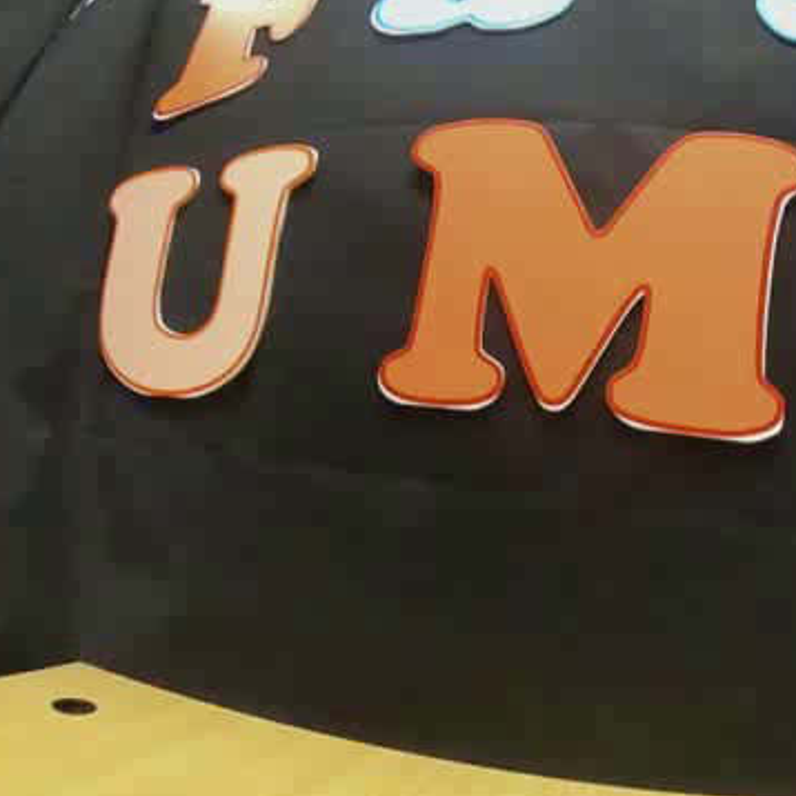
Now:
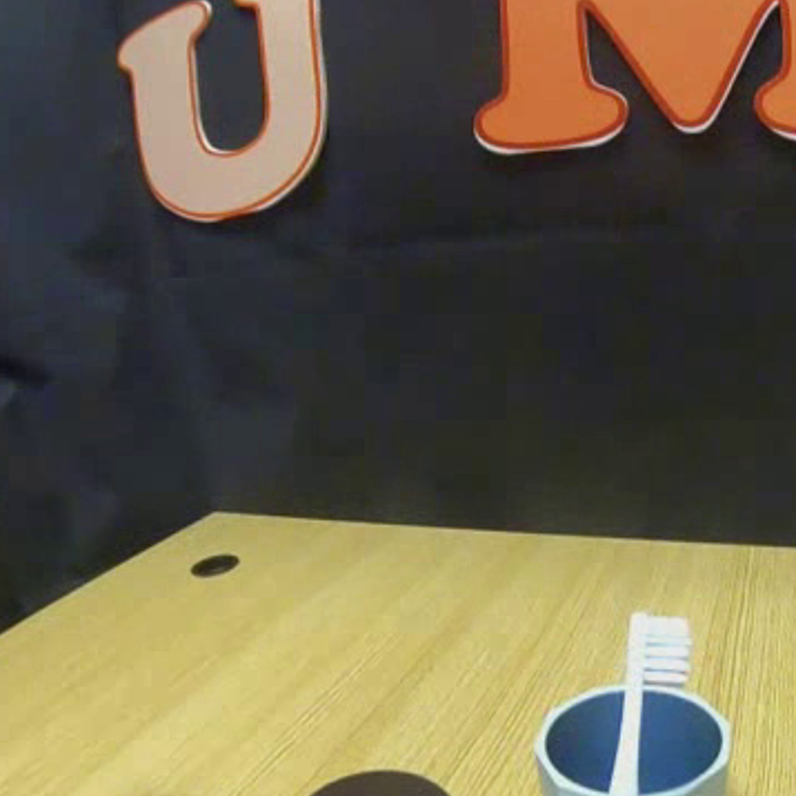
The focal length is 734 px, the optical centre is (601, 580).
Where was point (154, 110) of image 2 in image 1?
[125, 266]
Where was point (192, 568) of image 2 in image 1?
[52, 702]
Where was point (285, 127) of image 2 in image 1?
[226, 326]
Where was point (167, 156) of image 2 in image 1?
[123, 317]
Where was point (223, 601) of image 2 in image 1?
[76, 736]
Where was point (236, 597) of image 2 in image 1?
[89, 736]
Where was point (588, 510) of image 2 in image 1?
[412, 725]
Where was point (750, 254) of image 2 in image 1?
[582, 516]
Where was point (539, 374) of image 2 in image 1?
[388, 598]
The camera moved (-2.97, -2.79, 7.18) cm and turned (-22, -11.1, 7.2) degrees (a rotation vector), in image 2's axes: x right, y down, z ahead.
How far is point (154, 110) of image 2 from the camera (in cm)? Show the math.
In image 1: (125, 266)
Lens distortion: too large to triangulate
Estimated depth ≈ 47.1 cm
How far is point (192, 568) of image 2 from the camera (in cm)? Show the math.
In image 1: (52, 702)
Lens distortion: too large to triangulate
Estimated depth ≈ 65.9 cm
